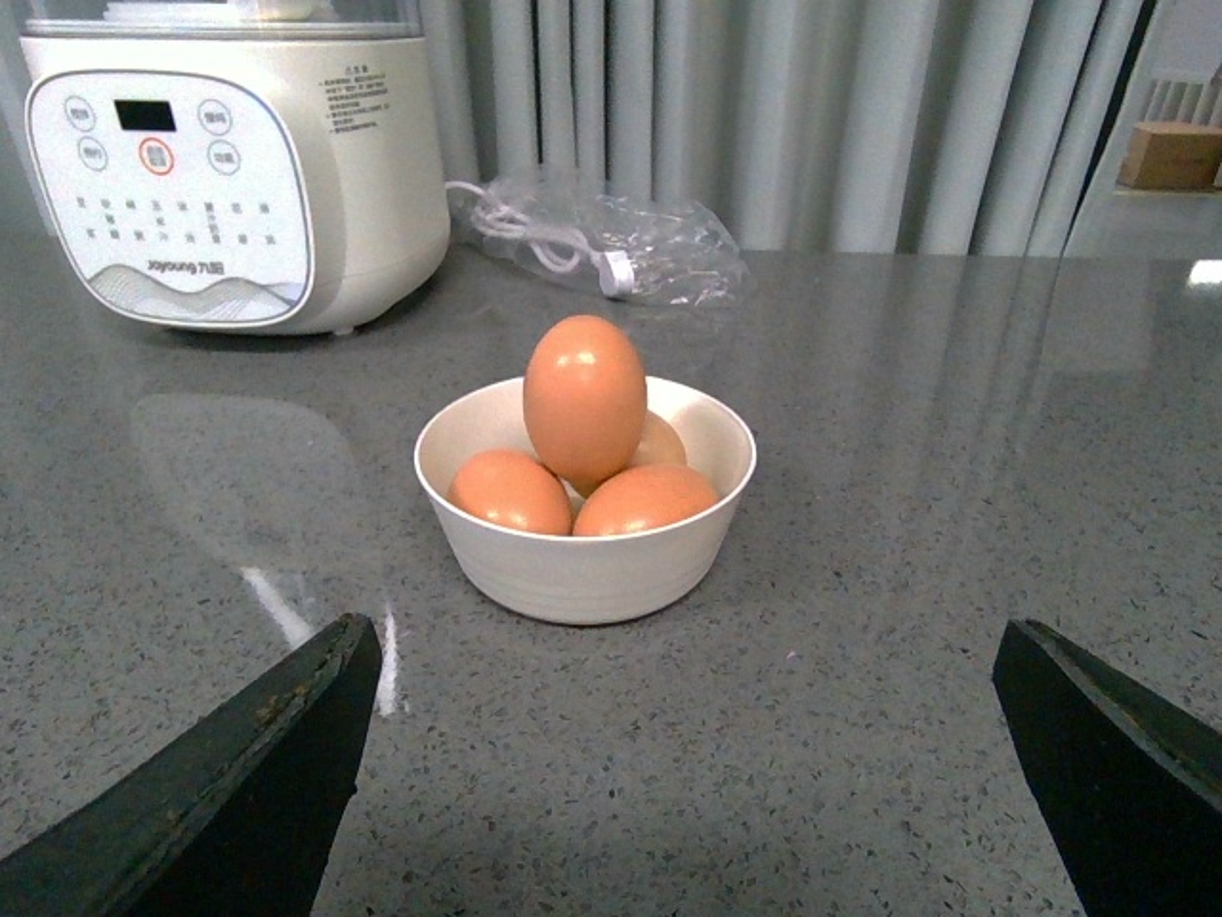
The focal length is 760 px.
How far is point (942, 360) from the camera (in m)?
0.47
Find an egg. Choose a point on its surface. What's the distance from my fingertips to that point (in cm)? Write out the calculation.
Where the fingertips would meet: at (672, 639), depth ≈ 10.0 cm
Egg: at (499, 486), depth ≈ 25.7 cm
Forward = object depth - fingertip depth = 25.7 - 10.0 = 15.7 cm
Right of the fingertips ≈ -4.6 cm
Down from the fingertips ≈ -1.6 cm
Distance = √(forward² + right² + down²) = √(15.7² + (-4.6)² + (-1.6)²) = 16.4 cm
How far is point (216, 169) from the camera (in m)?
0.39
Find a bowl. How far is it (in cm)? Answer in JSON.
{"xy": [548, 577], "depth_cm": 23.7}
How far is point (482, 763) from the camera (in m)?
0.21
